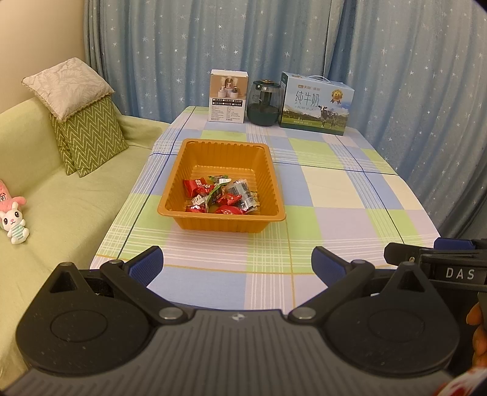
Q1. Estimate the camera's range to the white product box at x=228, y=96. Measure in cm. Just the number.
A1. 76.6

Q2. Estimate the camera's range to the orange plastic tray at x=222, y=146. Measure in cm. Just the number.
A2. 56.1

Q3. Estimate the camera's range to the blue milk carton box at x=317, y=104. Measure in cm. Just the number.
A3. 77.6

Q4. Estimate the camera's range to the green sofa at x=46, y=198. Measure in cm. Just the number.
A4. 85.7

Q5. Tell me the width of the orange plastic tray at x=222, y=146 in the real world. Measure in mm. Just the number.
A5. 216

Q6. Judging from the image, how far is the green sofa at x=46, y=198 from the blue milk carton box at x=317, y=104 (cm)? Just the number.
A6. 133.6

